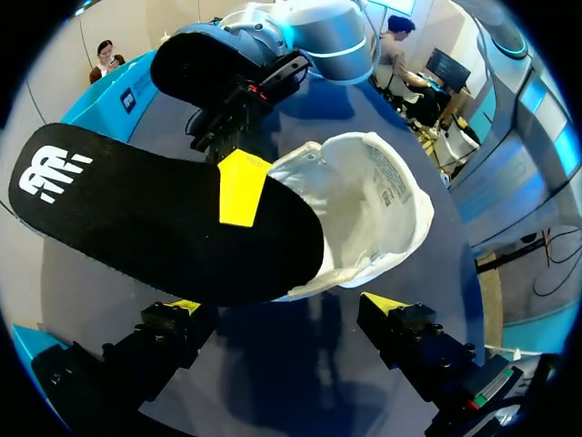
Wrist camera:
Estimate, in the real 3D scene, the distance from the spot at pixel (168,117) to the spot at pixel (338,298). -> about 18 in
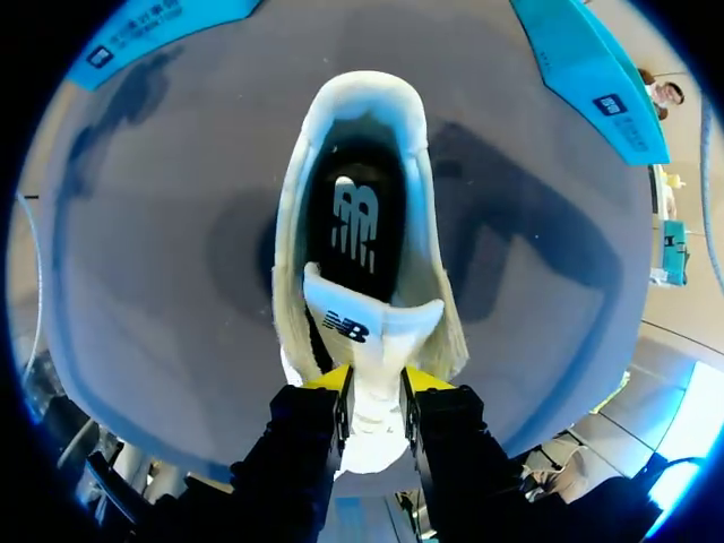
Estimate, in the real 3D scene, the distance from the dark insole at (352,214) to the white tongue at (369,328). -> about 3 in
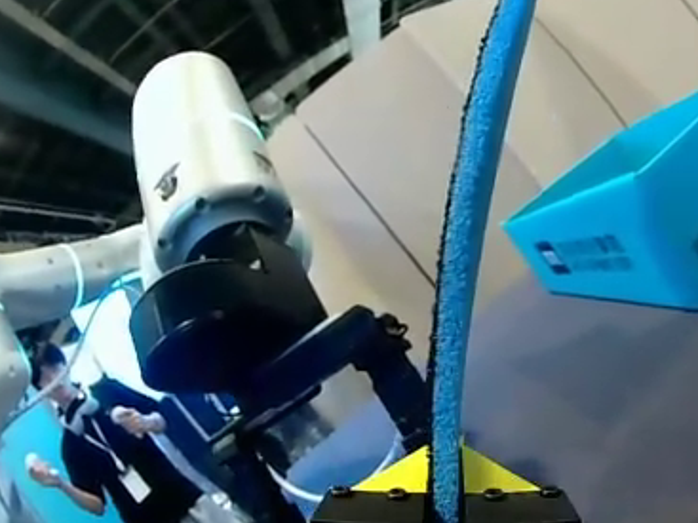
Estimate, in the real 3D scene, the distance from the pale sticker at (584,251) to the spot at pixel (137,168). -> about 18 in
